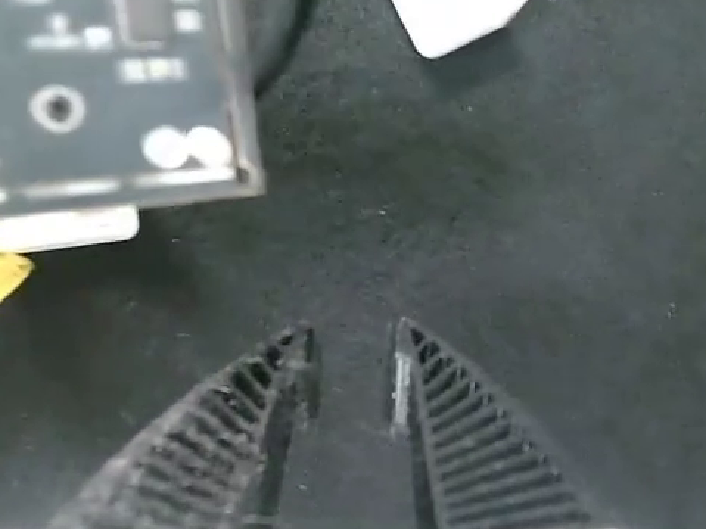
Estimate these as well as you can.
Distance from camera to the spot at pixel column 630, row 282: does it exceed 11 cm?
A. No
B. Yes
B
Could you work out the distance between the spot at pixel column 400, row 501 and the spot at pixel column 528, row 485?
A. 11.5 cm
B. 24.2 cm
A
Now find how far the spot at pixel column 379, row 335 is from the spot at pixel column 630, row 282.
A. 2.8 cm
B. 13.3 cm
C. 7.9 cm
D. 4.7 cm
C
Find the distance between the spot at pixel column 379, row 335 and the camera.
A. 56.7 cm
B. 33.3 cm
C. 19.5 cm
C
Depth to the spot at pixel column 218, row 292, please.
A. 10.3 cm
B. 5.6 cm
C. 19.0 cm
C
Is the gap between the camera and the spot at pixel column 528, row 485 smaller than 6 cm?
A. No
B. Yes
A
what depth is the spot at pixel column 358, row 93 at
A. 90.4 cm
B. 19.3 cm
C. 41.8 cm
B
